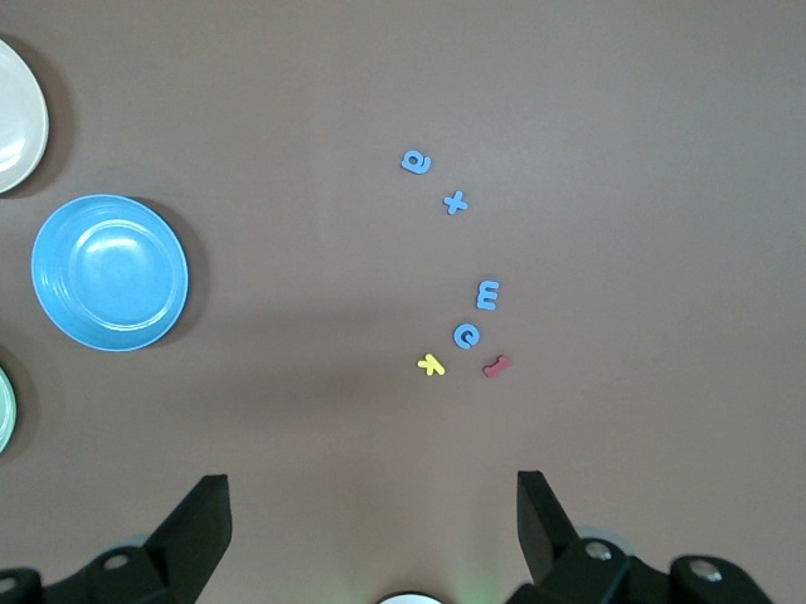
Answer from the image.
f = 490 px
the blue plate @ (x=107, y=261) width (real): 0.20 m.
